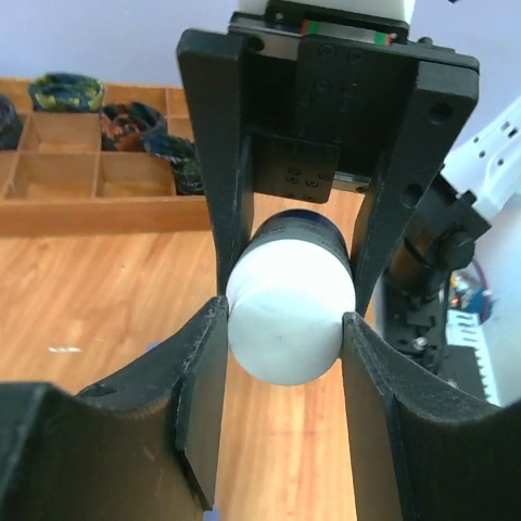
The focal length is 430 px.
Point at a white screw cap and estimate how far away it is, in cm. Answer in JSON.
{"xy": [291, 315], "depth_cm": 13.7}
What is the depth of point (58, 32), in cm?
63.8
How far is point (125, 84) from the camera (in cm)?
61.7
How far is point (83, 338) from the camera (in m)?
0.394
